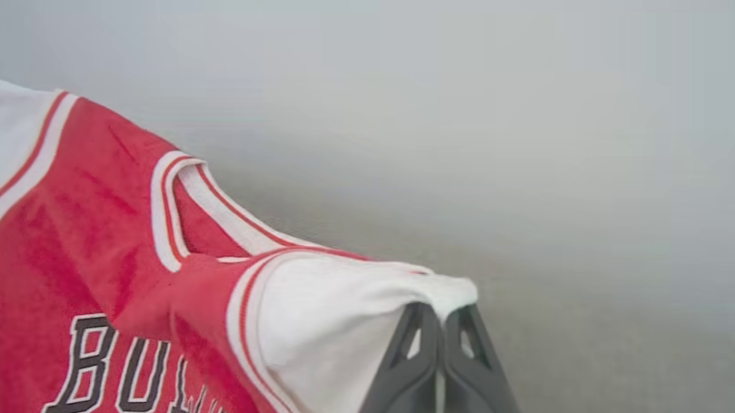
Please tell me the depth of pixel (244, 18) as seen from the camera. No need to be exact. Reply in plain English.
Roughly 21 inches from the viewpoint.

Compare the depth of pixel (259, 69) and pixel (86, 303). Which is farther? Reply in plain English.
Pixel (259, 69) is the farther one.

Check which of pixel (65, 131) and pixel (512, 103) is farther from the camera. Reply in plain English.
My answer is pixel (512, 103).

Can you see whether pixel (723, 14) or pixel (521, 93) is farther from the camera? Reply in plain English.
Looks like pixel (521, 93).

